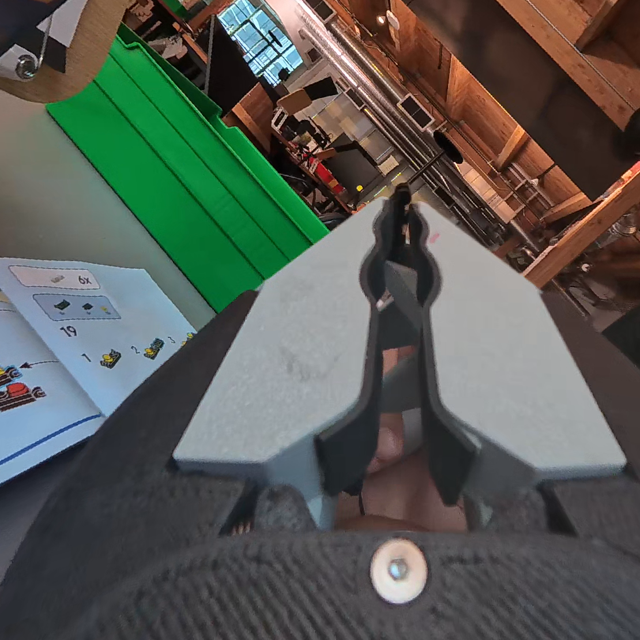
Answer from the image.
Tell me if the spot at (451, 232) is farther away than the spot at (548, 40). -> no
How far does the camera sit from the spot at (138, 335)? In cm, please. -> 30
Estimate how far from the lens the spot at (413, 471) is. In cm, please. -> 25
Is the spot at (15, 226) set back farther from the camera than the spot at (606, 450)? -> yes
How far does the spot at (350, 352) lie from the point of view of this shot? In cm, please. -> 8
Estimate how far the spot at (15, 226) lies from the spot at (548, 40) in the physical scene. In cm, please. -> 447
